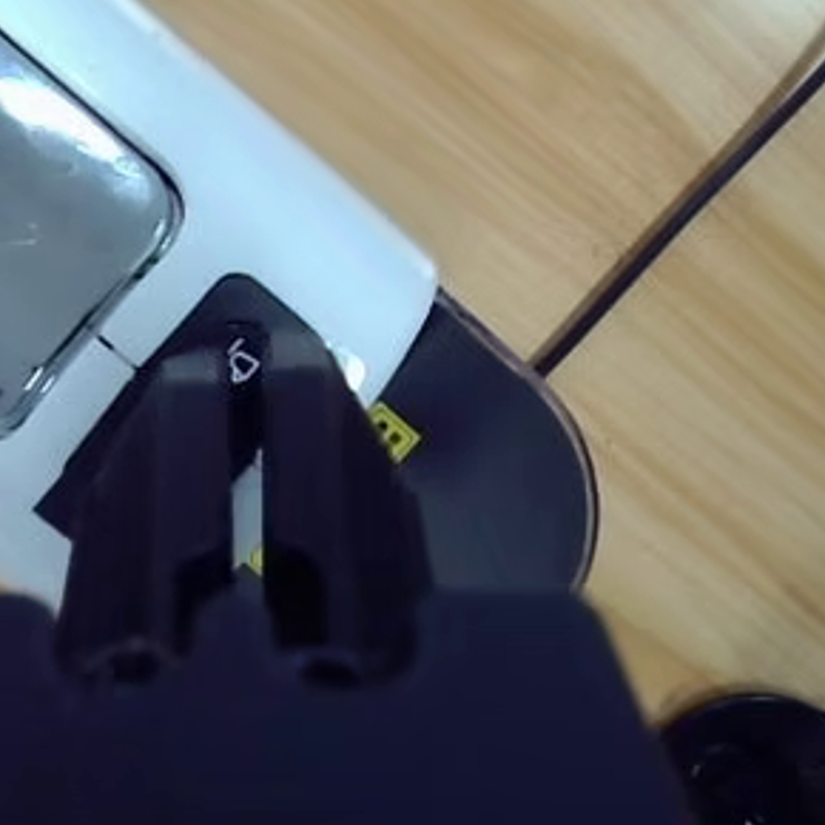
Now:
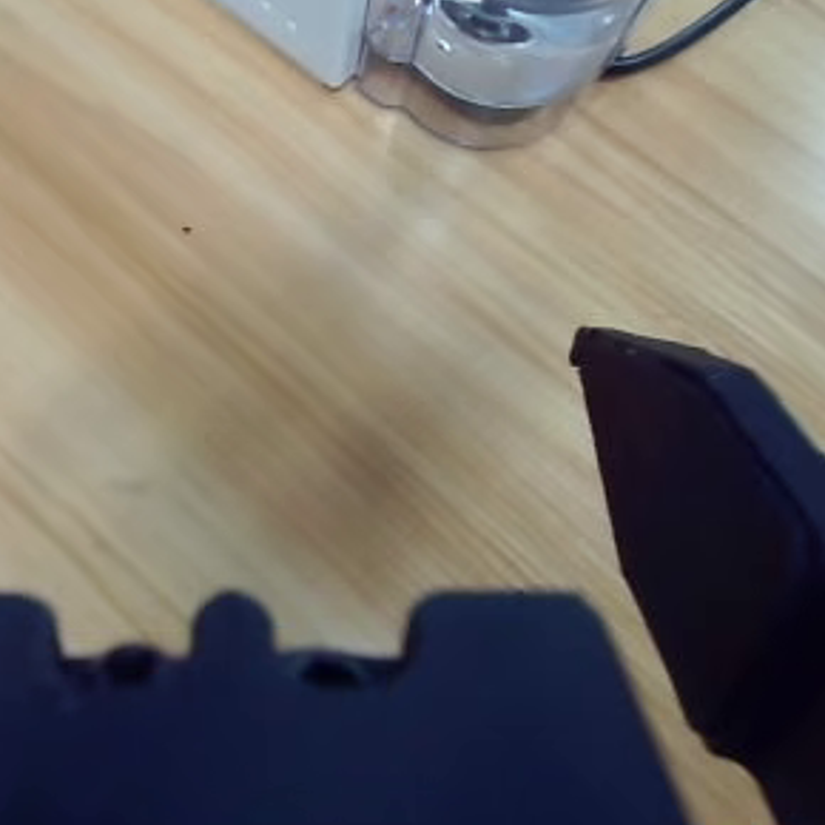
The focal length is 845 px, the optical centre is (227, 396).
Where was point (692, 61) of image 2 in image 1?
hidden
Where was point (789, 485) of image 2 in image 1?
on the gripper
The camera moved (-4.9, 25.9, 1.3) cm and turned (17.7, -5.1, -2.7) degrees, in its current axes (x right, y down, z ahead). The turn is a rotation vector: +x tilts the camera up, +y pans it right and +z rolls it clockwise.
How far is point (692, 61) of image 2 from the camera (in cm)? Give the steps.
Same point in image 1: hidden, so can't triangulate
Depth by eye ≈ 30.2 cm
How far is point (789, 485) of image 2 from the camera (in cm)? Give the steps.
Same point in image 1: it moves with the camera, so can't triangulate
Depth by eye ≈ 7.9 cm
